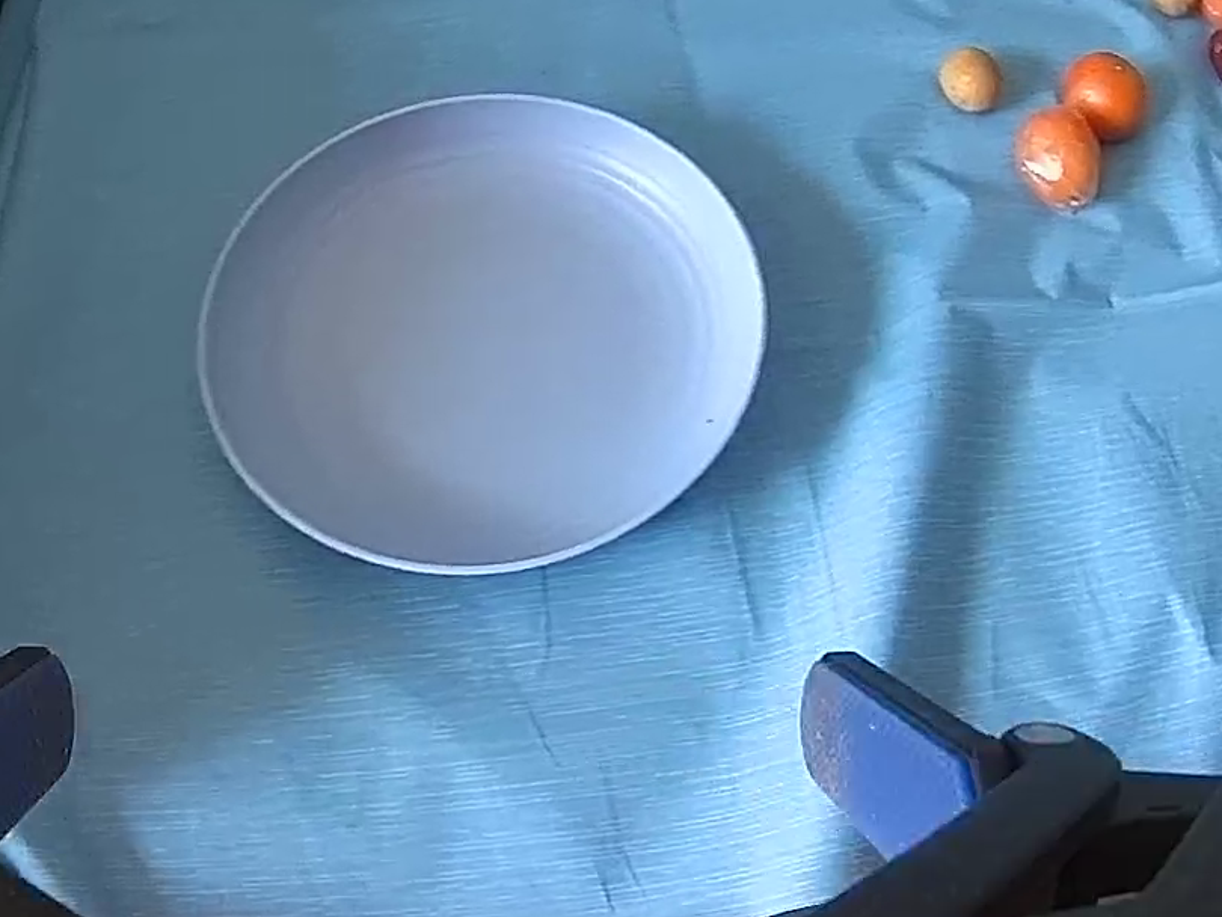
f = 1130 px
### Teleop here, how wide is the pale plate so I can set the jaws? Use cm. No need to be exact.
roughly 20 cm

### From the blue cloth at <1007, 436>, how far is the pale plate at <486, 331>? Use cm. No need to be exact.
roughly 19 cm

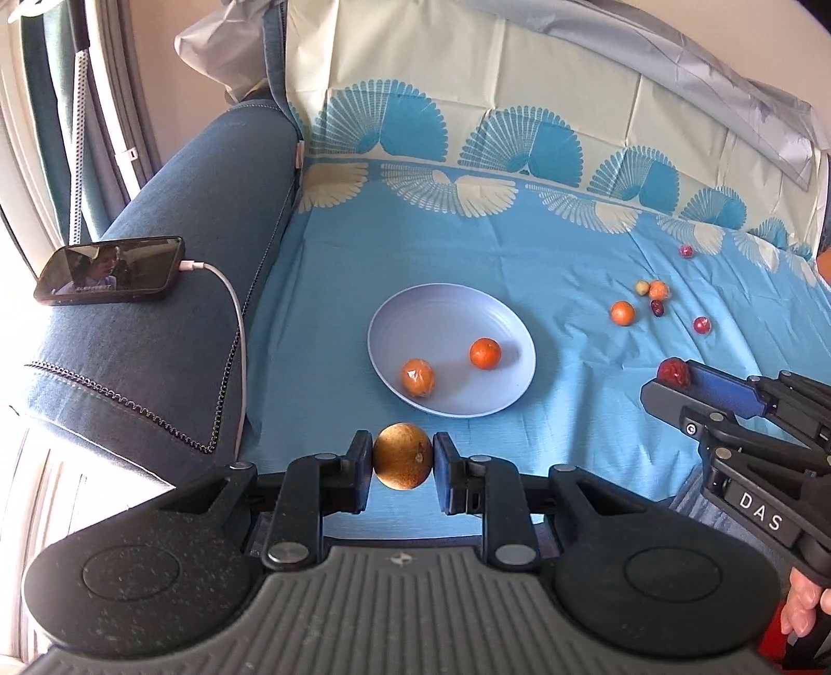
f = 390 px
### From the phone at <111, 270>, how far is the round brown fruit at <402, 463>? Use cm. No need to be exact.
roughly 32 cm

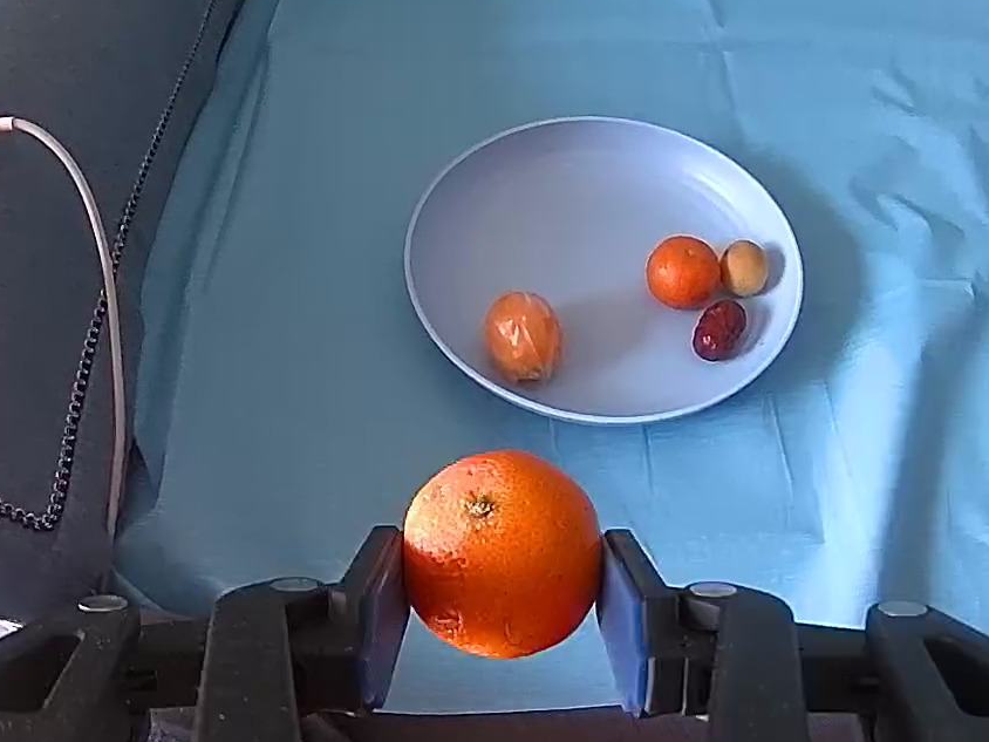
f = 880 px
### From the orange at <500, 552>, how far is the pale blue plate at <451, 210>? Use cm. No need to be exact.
roughly 33 cm

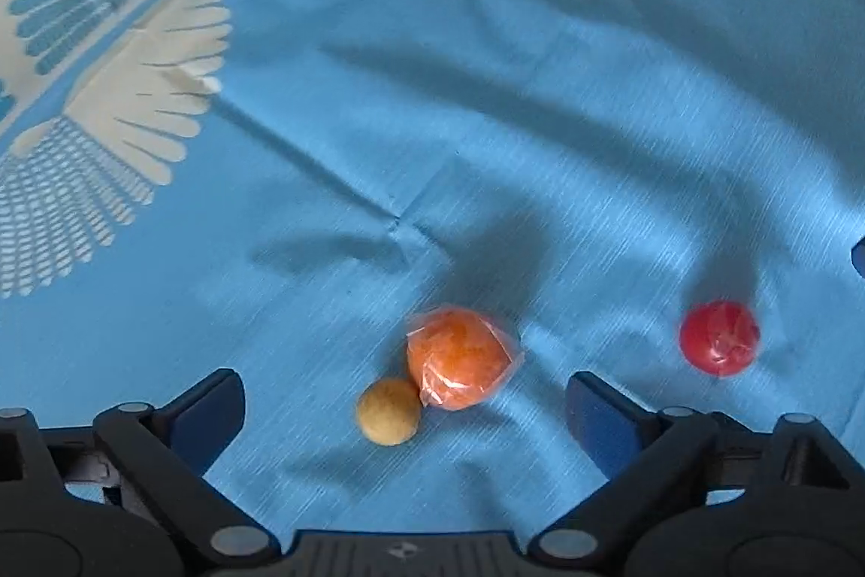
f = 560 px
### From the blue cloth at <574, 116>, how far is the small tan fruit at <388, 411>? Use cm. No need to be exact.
roughly 15 cm

